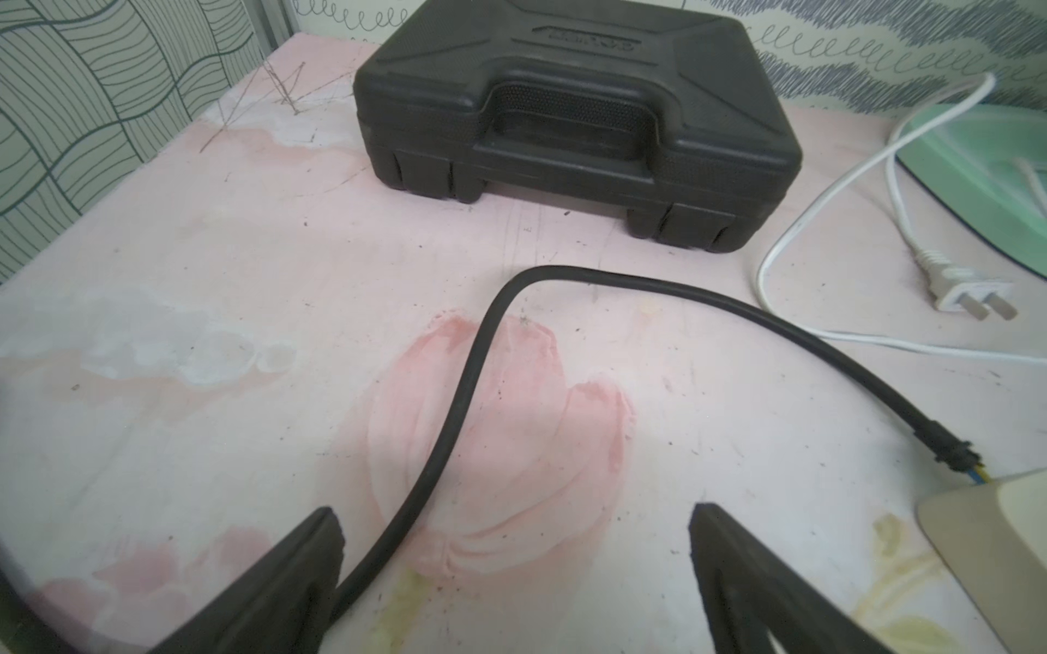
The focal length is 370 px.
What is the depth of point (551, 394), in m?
0.166
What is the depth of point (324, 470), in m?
0.145
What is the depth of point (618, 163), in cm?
19.7
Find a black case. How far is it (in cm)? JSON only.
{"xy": [605, 101], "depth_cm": 20.7}
